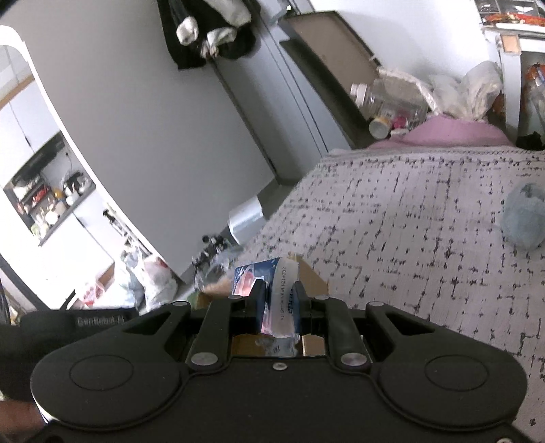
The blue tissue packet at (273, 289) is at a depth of thirteen centimetres.
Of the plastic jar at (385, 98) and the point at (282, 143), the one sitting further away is the point at (282, 143).
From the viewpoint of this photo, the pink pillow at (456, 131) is forty-three centimetres away.
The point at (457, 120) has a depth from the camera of forty-four centimetres.
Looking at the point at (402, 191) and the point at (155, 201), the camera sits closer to the point at (402, 191).
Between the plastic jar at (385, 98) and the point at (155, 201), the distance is one hundred ten centimetres.
